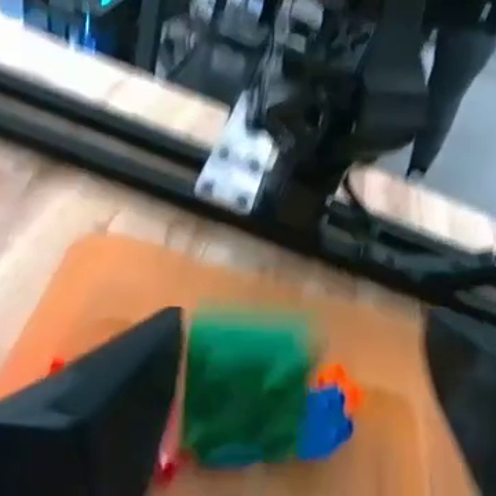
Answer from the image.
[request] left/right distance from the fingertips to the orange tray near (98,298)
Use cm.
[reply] About 12.5 cm left.
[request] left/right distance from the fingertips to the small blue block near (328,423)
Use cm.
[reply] About 2.4 cm right.
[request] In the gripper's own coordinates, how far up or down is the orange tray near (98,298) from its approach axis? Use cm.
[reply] The gripper should go 7.8 cm down.
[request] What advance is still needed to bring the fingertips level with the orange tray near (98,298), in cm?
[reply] Approximately 17.9 cm.
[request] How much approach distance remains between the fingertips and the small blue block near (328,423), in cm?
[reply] Approximately 10.4 cm.
